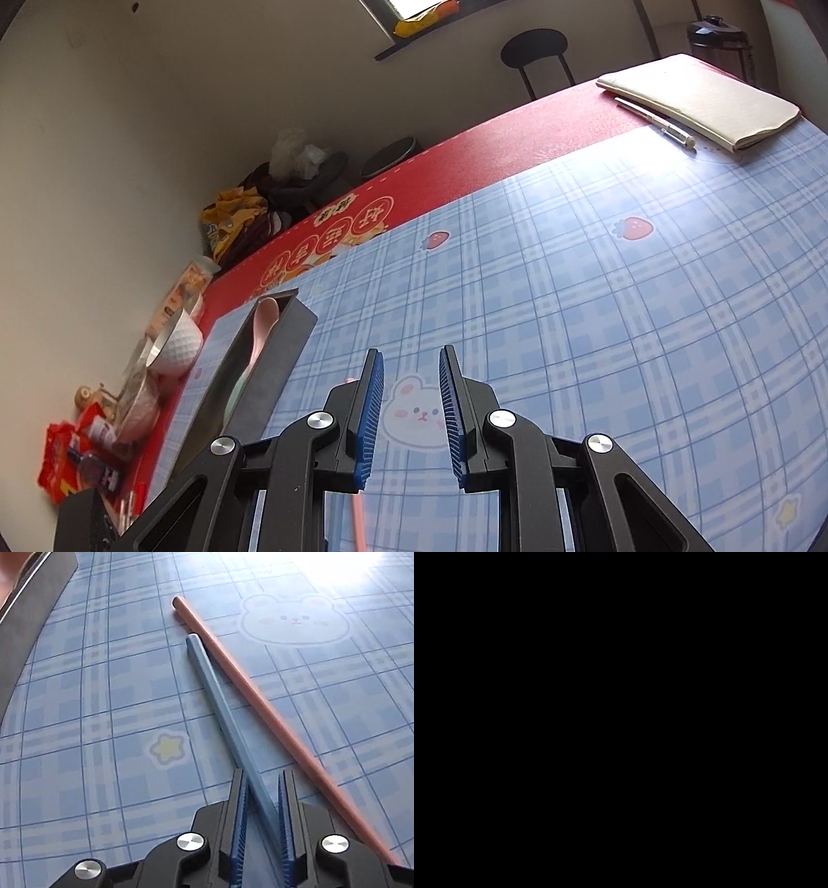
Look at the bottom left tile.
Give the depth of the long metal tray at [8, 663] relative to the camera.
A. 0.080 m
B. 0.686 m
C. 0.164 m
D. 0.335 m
C.
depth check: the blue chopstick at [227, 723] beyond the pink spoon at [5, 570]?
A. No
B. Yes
A.
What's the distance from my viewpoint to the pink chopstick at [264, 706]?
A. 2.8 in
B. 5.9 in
B.
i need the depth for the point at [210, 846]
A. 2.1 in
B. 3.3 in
B.
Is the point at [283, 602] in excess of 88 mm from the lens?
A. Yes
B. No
A.
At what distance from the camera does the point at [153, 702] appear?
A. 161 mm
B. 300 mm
A.
